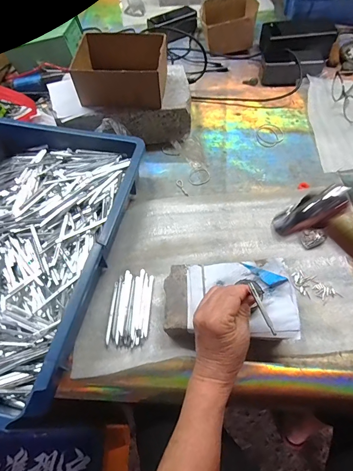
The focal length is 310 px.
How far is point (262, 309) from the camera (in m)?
0.332
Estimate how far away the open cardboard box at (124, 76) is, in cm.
56.1
